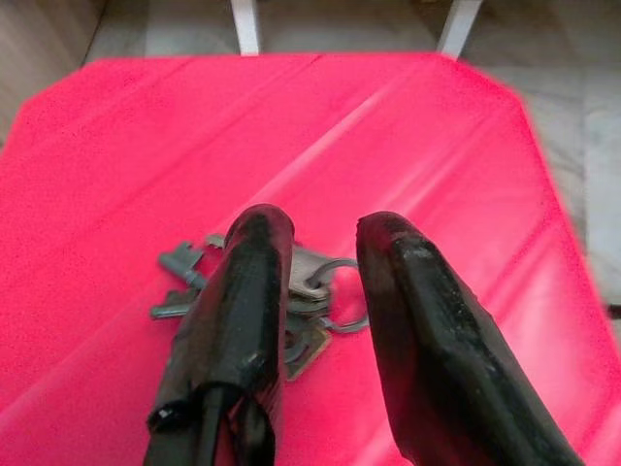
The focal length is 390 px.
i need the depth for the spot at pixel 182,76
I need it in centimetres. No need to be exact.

The camera is 21 cm from the spot at pixel 182,76.

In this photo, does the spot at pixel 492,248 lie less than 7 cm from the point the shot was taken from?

no

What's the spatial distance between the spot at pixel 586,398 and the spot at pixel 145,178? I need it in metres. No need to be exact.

Around 0.20 m, point to point.

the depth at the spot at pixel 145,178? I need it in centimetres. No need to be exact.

Around 18 cm.

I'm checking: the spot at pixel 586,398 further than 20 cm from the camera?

no

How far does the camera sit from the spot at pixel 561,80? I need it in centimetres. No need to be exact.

It's 84 cm away.

